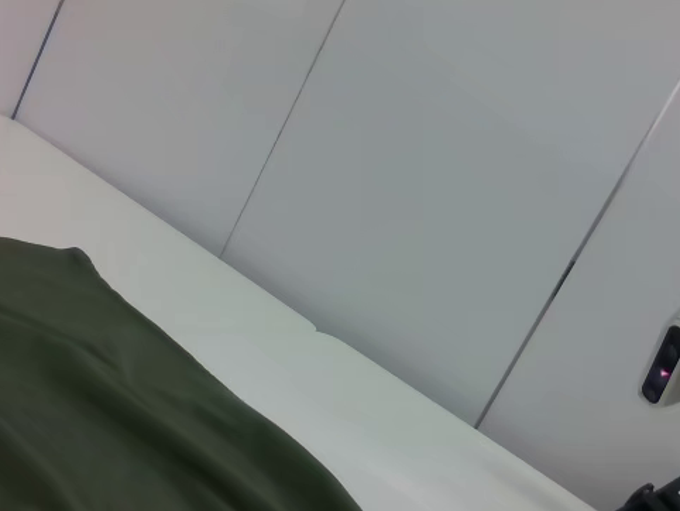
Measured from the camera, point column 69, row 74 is 115.1cm away.
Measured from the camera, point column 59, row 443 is 44.6cm away.
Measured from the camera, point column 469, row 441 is 85.1cm away.
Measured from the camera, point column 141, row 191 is 111.7cm away.
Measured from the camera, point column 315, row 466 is 54.3cm away.
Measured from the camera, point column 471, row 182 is 94.1cm away.
